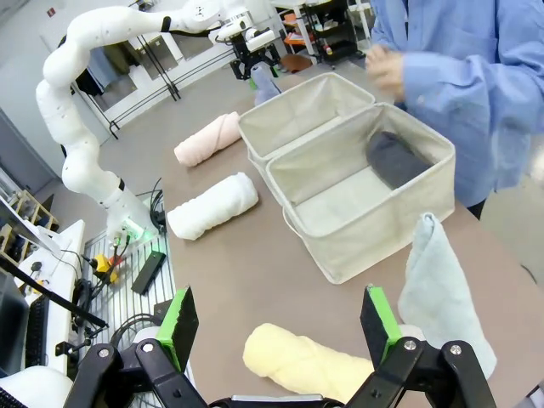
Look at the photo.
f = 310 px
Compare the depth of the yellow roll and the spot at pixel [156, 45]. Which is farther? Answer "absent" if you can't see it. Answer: the spot at pixel [156, 45]
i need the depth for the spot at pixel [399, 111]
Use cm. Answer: around 53.2 cm
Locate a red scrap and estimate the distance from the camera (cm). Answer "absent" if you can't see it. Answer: absent
